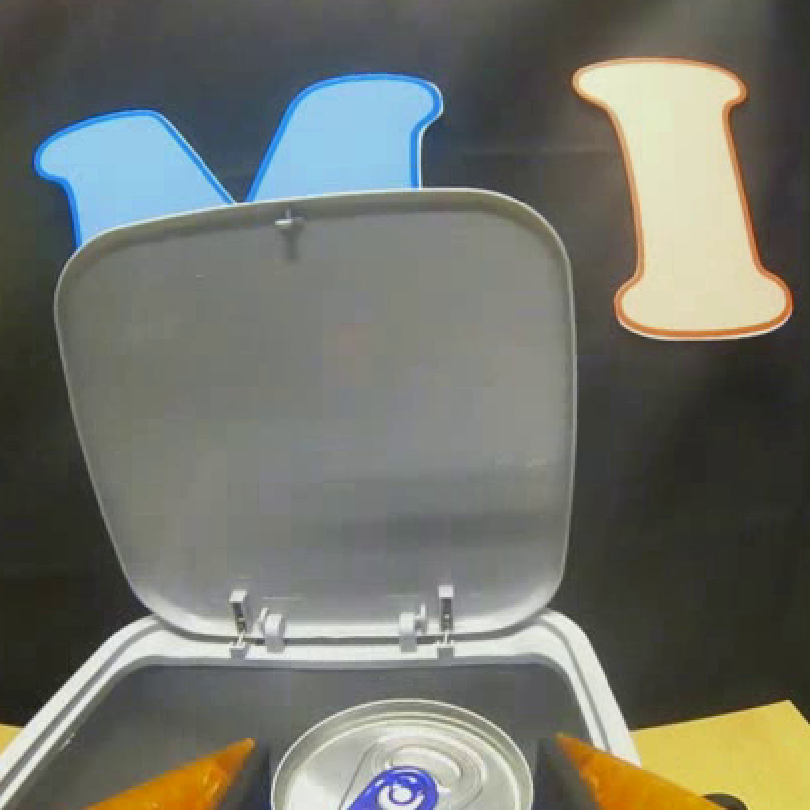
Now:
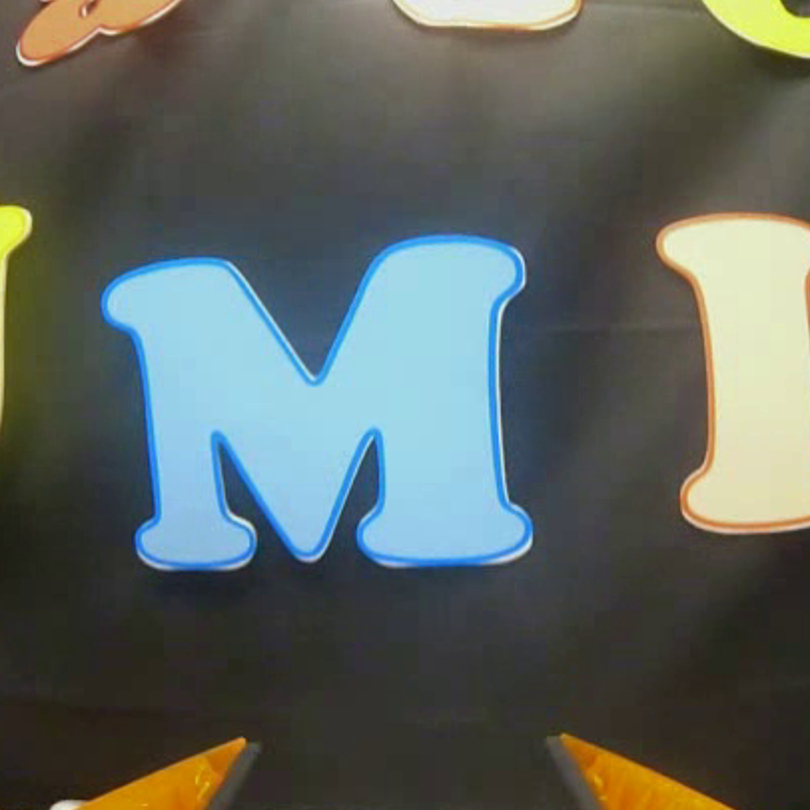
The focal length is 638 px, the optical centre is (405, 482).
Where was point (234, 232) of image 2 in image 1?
[162, 90]
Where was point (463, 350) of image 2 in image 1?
[385, 170]
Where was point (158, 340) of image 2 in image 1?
[88, 185]
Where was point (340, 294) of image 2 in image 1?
[263, 129]
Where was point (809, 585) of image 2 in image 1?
[764, 410]
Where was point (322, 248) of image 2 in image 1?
[246, 96]
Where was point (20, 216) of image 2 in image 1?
out of view
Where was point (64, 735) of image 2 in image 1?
[11, 613]
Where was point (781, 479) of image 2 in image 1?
[717, 289]
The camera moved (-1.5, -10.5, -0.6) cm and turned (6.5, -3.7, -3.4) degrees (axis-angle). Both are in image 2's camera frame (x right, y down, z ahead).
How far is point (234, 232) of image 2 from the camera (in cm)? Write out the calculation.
Same point in image 1: (162, 90)
Lens distortion: too large to triangulate
Estimated depth ≈ 46.8 cm
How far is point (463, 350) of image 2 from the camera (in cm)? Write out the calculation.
Same point in image 1: (385, 170)
Lens distortion: too large to triangulate
Estimated depth ≈ 47.0 cm
